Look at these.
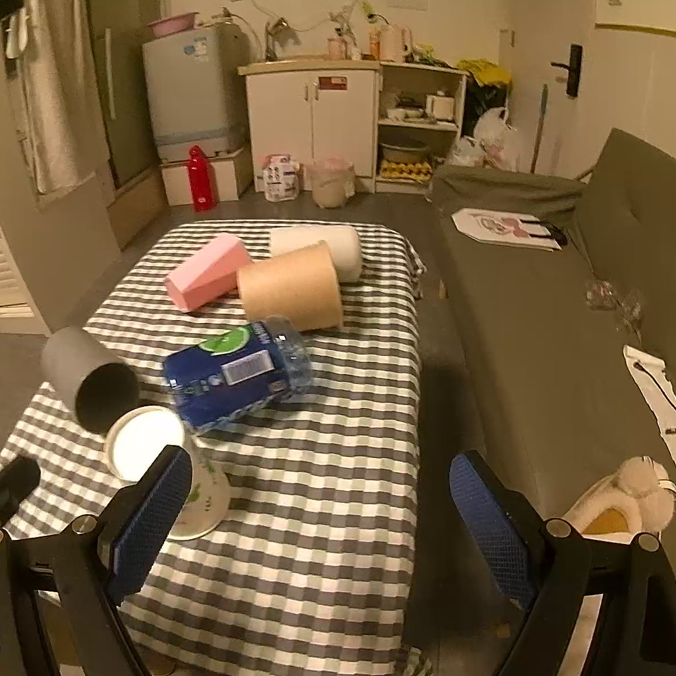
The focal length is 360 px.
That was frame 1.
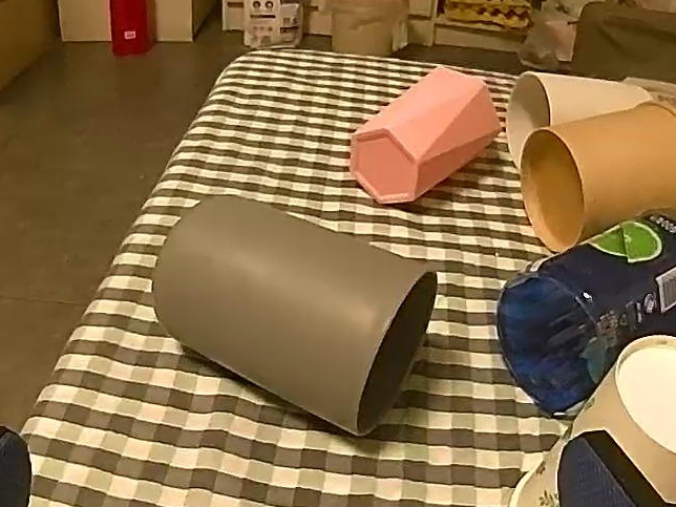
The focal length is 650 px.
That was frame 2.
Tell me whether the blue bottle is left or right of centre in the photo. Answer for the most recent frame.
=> right
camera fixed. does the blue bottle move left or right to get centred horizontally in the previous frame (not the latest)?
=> right
